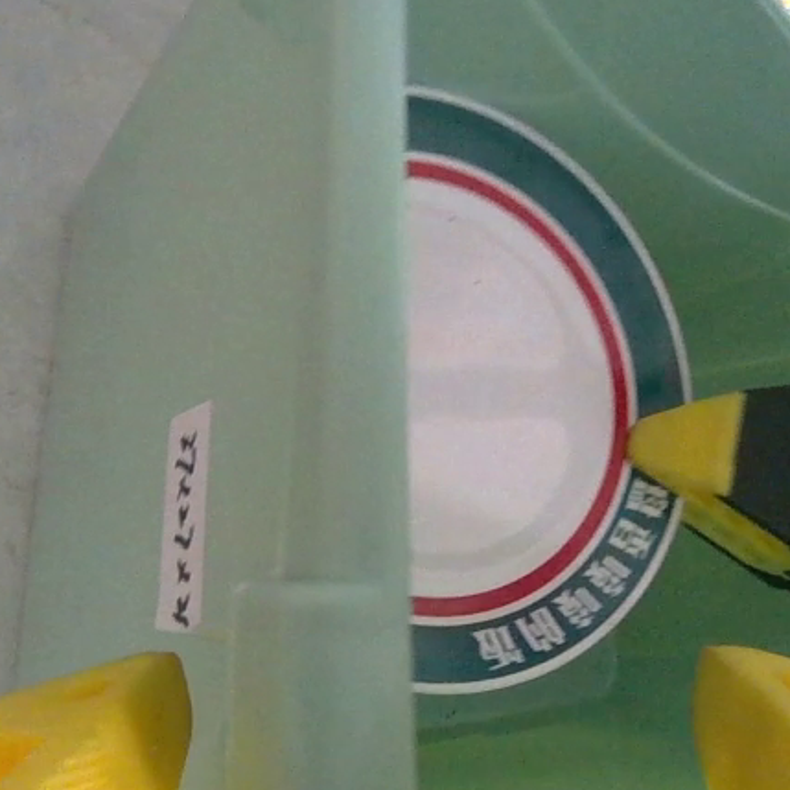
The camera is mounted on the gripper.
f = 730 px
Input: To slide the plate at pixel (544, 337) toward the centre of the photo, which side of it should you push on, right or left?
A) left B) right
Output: B)
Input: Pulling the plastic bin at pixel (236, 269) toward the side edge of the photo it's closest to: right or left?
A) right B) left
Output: B)
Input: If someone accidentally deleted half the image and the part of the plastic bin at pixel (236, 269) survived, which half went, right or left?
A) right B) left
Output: A)
